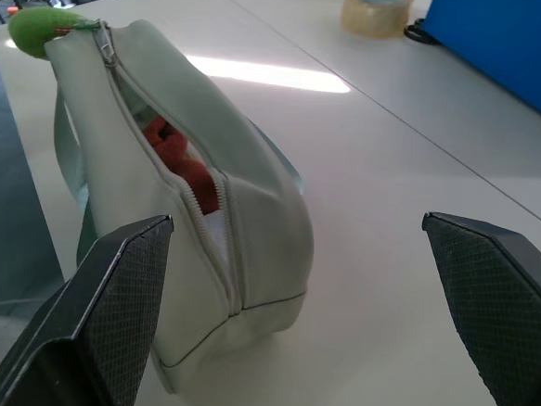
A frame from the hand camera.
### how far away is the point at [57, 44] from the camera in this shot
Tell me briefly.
About 20.8 cm.

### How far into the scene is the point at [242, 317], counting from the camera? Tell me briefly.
I'd say 17.1 cm.

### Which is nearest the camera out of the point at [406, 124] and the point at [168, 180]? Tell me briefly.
Going with the point at [168, 180].

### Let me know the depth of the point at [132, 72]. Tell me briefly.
About 19.9 cm from the camera.

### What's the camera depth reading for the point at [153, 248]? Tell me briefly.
Looks like 8.7 cm.

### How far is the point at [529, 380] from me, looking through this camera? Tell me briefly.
Approximately 6.3 cm.

